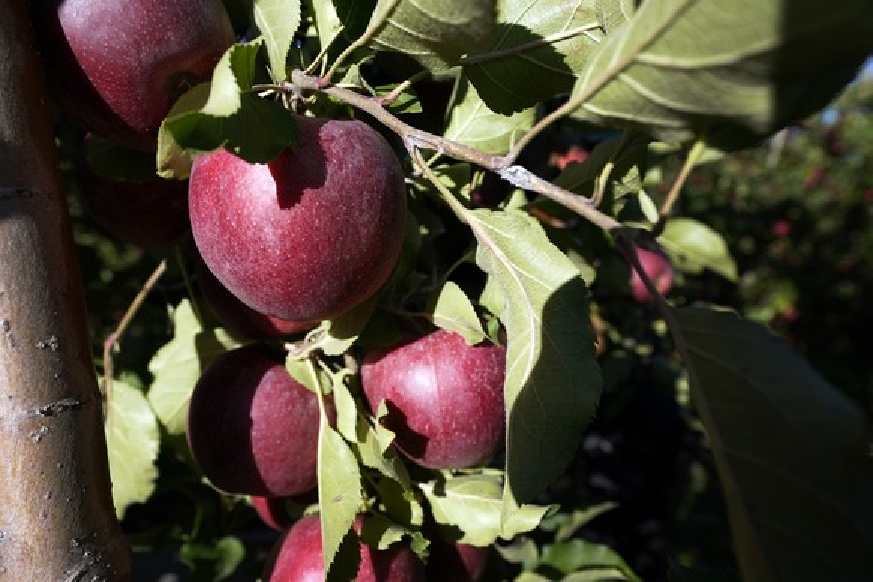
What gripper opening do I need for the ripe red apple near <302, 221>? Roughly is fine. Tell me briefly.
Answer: It measures about 8 centimeters.
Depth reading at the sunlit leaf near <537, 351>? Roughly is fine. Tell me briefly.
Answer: 40 centimeters or so.
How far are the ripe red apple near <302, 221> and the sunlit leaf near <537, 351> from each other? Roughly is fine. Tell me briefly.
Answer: About 10 centimeters.
